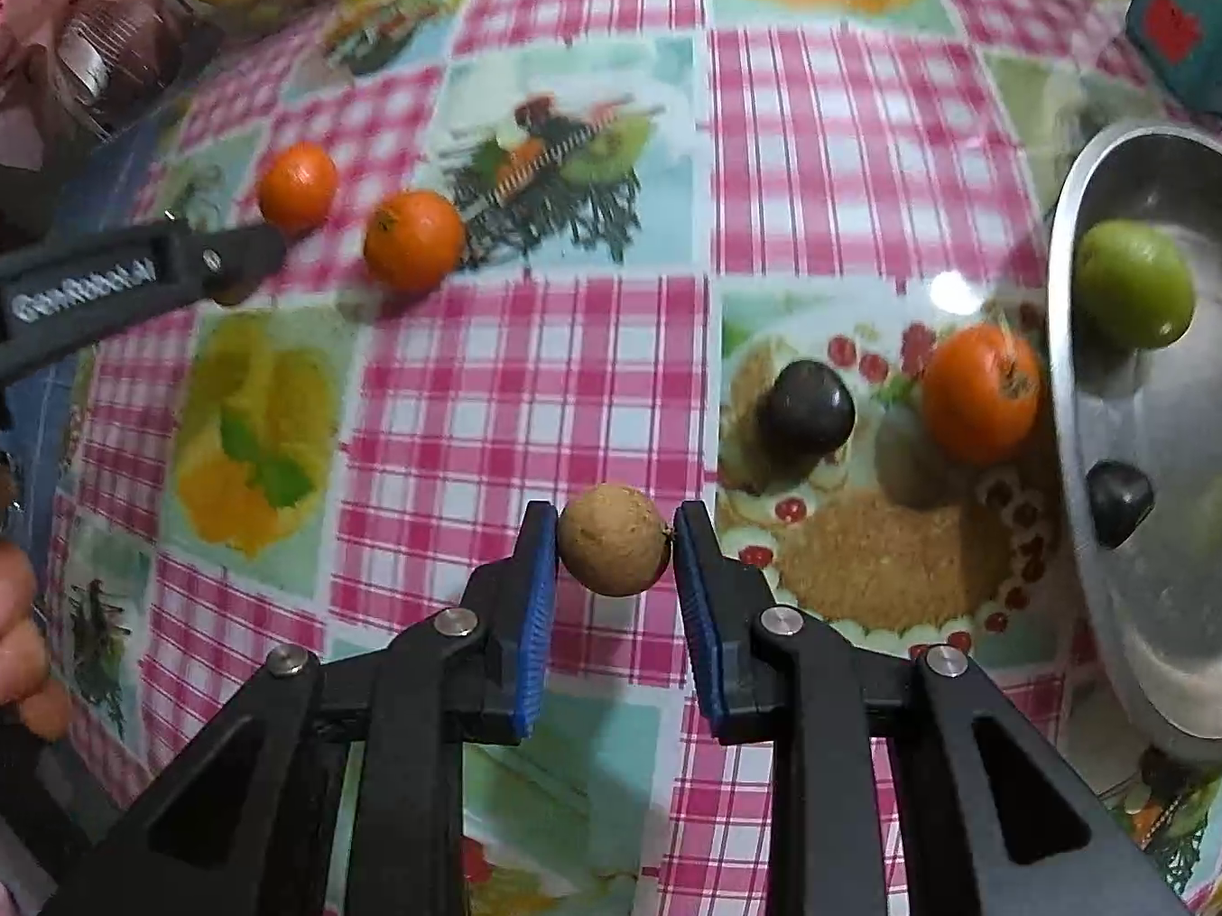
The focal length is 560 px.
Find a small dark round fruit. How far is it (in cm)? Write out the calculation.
Pixel: (804, 412)
Opposite edges: (806, 359), (806, 458)
Span in pixels = 458 - 359 = 99 px
Actual span ≈ 2.6 cm
Depth = focal length * actual span / span in pixels = 560 * 2.6 / 99 = 14.7 cm
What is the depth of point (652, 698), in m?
0.138
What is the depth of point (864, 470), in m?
0.145
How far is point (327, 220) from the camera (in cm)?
22.1
